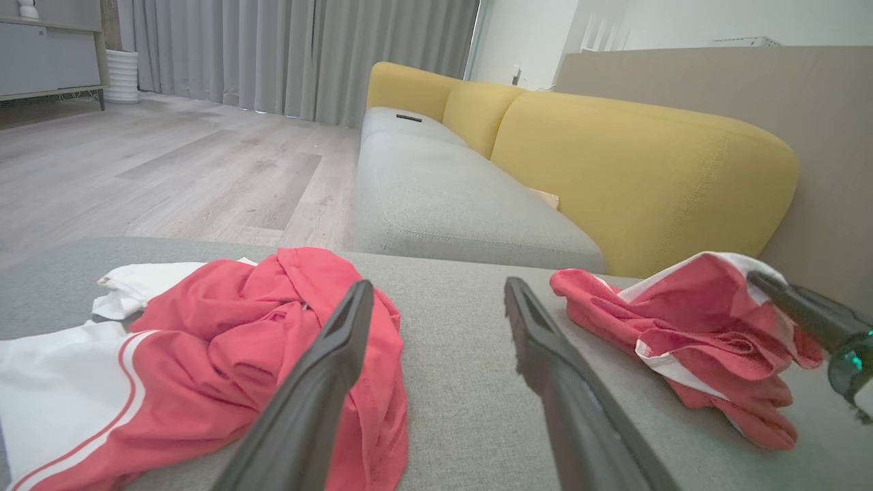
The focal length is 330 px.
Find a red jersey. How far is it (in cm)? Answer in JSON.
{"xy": [204, 334], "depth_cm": 21.3}
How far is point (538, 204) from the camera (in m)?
0.923
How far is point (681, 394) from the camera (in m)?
0.287
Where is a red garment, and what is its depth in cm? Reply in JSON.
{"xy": [689, 321], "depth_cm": 30.8}
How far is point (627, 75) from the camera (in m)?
1.263
